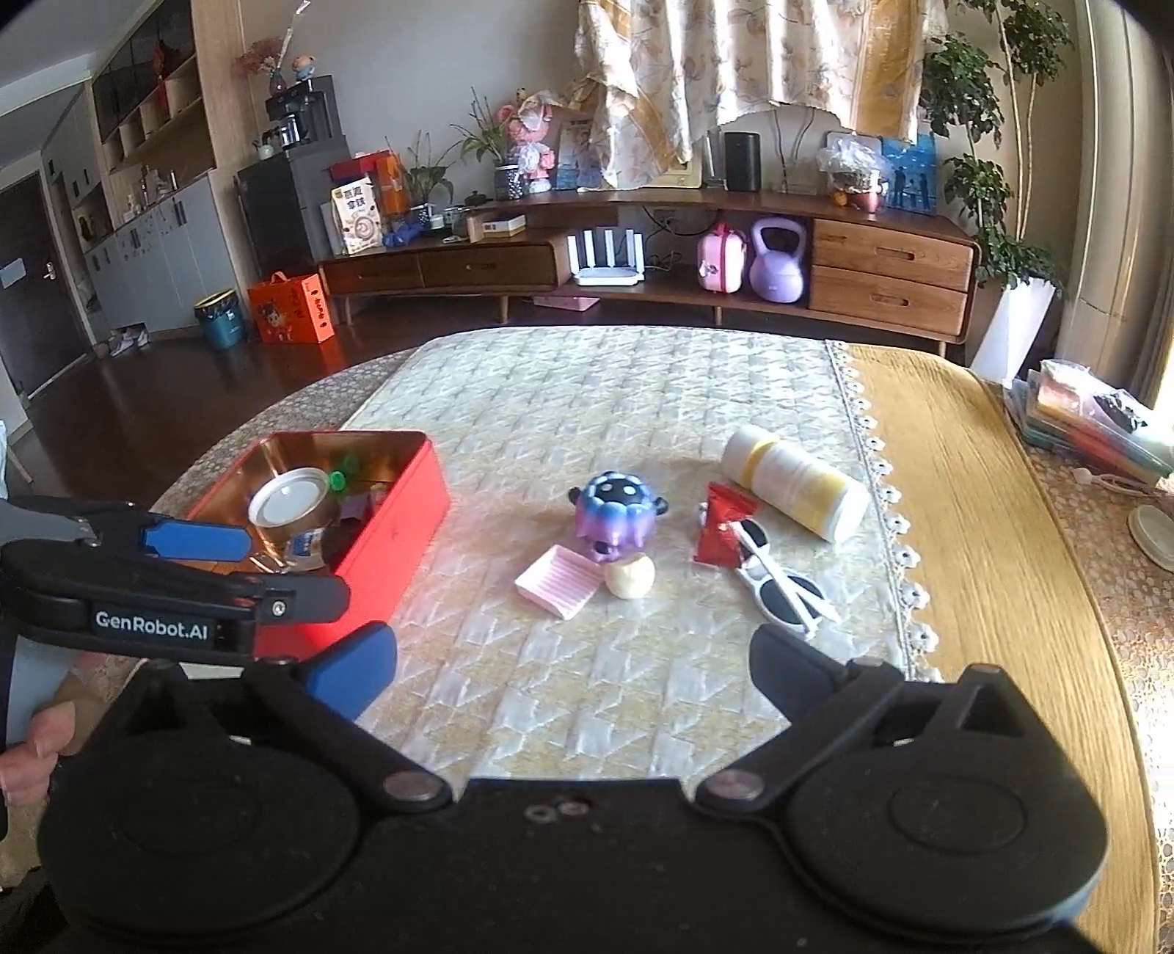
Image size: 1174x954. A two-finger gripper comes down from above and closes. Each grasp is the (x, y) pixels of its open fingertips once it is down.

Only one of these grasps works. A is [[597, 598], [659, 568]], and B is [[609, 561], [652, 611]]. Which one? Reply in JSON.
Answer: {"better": "A", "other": "blocked"}

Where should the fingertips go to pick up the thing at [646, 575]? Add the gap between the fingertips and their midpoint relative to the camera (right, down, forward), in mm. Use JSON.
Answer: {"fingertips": [[590, 582], [669, 588]], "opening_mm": 49, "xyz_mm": [33, 52, 334]}

